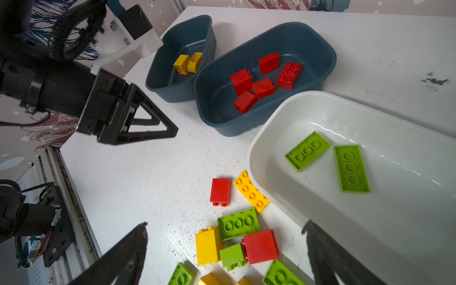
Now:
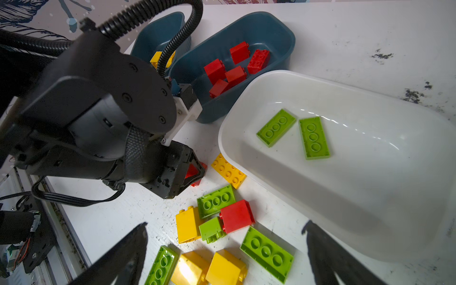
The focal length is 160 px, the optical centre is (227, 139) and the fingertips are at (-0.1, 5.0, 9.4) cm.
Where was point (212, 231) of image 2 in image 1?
[234, 259]
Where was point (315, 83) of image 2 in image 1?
[355, 109]
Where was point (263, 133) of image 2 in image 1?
[292, 155]
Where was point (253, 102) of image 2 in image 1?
[283, 121]
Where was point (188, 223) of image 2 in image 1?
[209, 246]
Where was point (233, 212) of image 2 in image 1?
[258, 242]
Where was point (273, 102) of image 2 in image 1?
[306, 122]
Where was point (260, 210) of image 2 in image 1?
[285, 240]
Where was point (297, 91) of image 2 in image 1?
[335, 116]
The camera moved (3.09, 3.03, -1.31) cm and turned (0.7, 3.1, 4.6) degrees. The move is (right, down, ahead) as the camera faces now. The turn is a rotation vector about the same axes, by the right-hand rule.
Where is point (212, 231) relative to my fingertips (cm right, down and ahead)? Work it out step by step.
In image 1: (234, 259)
Lens distortion: small
Corrected for the turn = (234, 259) rotated by (-0.7, -3.1, -4.6) degrees = (235, 261)
Parallax in y = 261 - 231 = 30 px
Pixels from centre = 261 - 139 = 122 px
Depth = (focal length · move down - pixels from centre · move ahead) / parallax = (160 · 3.03 - 122 · (-1.31)) / 30 = (484.8 - (-159.82)) / 30 = 644.62 / 30 = 21.5 cm
Right of the camera ≈ -2.1 cm
Down from the camera ≈ 11.6 cm
From the fingertips = (right, down, depth) - fingertips = (-2.1, 11.6, 21.5) - (-0.1, 5.0, 9.4) = (-2.0, 6.6, 12.1) cm
Between the fingers? no
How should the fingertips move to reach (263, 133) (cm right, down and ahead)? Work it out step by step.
In image 1: (292, 155)
Lens distortion: small
Corrected for the turn = (292, 155) rotated by (-0.7, -3.1, -4.6) degrees = (283, 152)
Parallax in x = 283 - 263 = 20 px
Pixels from centre = 283 - 227 = 56 px
Depth = (focal length · move right - pixels from centre · move ahead) / parallax = (160 · 3.09 - 56 · (-1.31)) / 20 = (494.4 - (-73.36)) / 20 = 567.76 / 20 = 28.4 cm
Right of the camera = (x - centre x) · depth / focal length = (263 - 227) · 28.4 / 160 = 6.4 cm
Down from the camera = (y - centre y) · depth / focal length = (133 - 139) · 28.4 / 160 = -1.1 cm
From the fingertips = (right, down, depth) - fingertips = (6.4, -1.1, 28.4) - (-0.1, 5.0, 9.4) = (6.5, -6.1, 19.0) cm
Between the fingers? no
